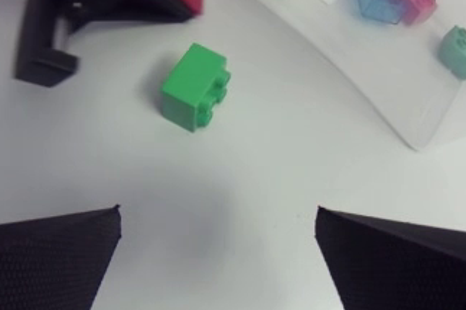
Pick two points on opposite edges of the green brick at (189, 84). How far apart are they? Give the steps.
Real size ≈ 2.8 cm
Opposite edges: (171, 73), (219, 102)
Apparent size = √((219 − 171)² + (102 − 73)²) = 56 px
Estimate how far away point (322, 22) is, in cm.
21.4
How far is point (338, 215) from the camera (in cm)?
9.0
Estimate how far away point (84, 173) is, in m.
0.16
